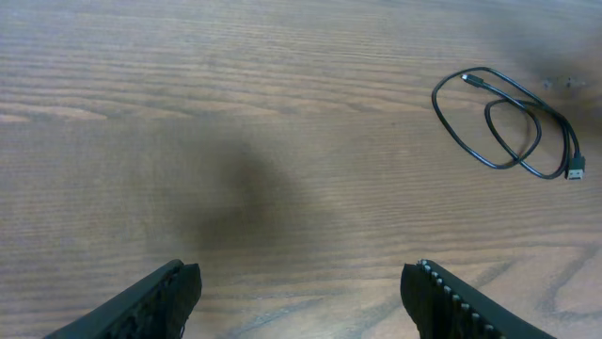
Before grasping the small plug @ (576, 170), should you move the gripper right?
Yes

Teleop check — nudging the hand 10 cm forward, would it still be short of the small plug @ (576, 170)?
Yes

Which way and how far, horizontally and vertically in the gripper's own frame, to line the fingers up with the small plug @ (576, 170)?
Right by 32.1 cm and down by 8.5 cm

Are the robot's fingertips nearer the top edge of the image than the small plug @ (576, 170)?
No

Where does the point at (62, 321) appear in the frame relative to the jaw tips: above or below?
Below

